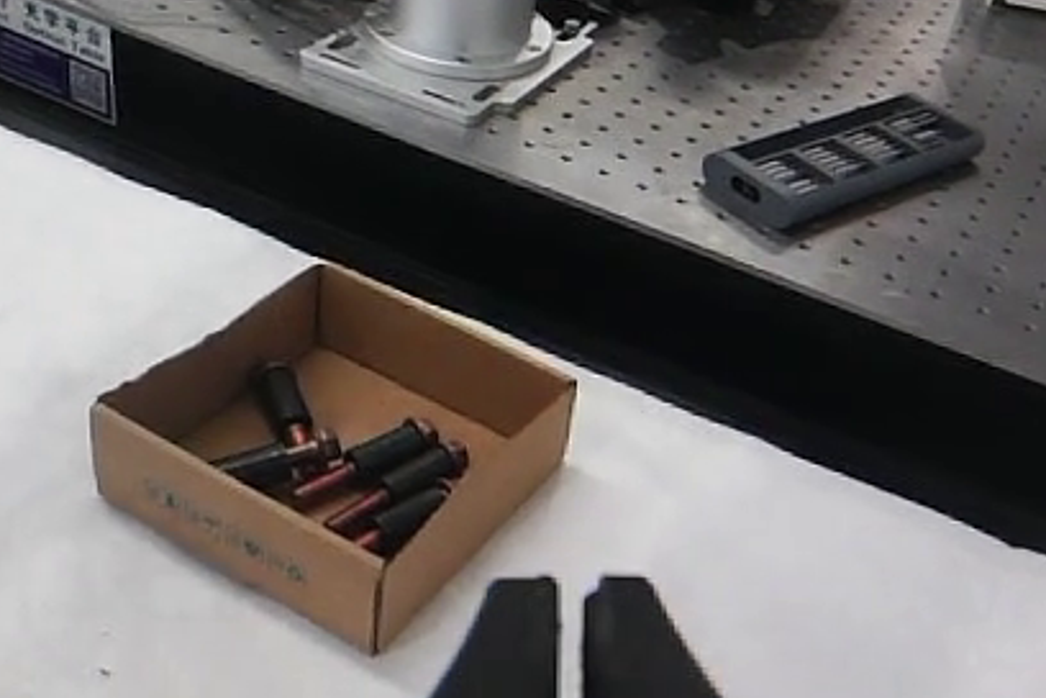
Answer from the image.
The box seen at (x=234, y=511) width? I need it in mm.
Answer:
161 millimeters
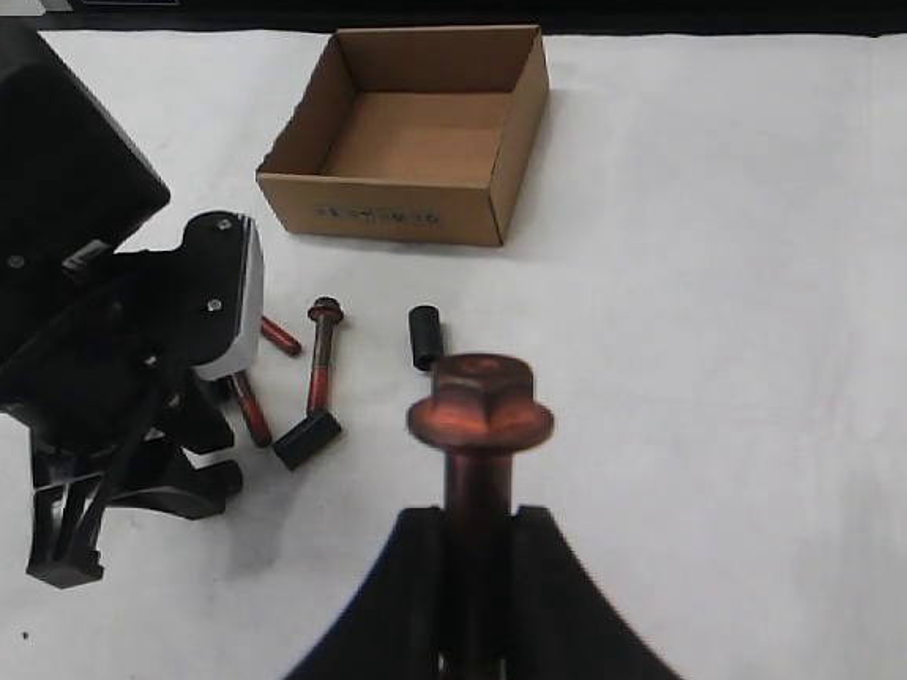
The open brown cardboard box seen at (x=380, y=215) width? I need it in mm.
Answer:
167 millimeters
